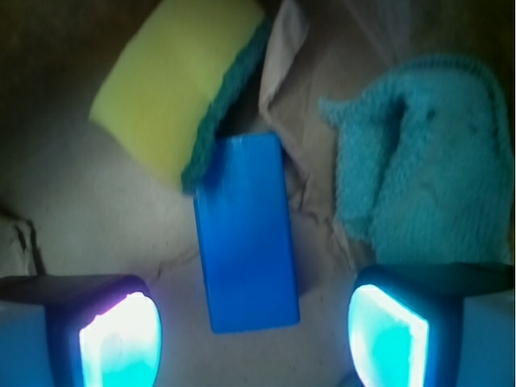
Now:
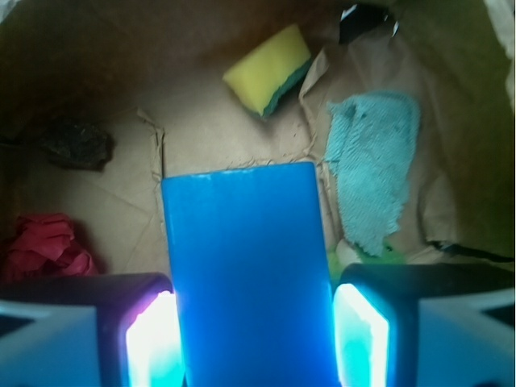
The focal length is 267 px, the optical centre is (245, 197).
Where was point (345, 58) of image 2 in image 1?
[331, 5]
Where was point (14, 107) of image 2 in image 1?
out of view
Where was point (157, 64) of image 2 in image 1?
out of view
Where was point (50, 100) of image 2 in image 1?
out of view
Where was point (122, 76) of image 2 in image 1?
out of view
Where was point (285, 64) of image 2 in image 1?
[211, 50]
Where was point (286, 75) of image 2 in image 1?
[219, 73]
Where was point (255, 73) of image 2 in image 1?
[139, 91]
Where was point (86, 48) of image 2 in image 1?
out of view
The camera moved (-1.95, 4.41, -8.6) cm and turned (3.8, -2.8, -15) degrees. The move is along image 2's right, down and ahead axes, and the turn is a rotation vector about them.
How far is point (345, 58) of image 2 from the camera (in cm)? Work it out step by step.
In image 1: (331, 5)
Lens distortion: too large to triangulate
Estimated depth ≈ 16.9 cm
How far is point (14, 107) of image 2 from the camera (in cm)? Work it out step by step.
In image 1: out of view, so can't triangulate
Estimated depth ≈ 15.5 cm
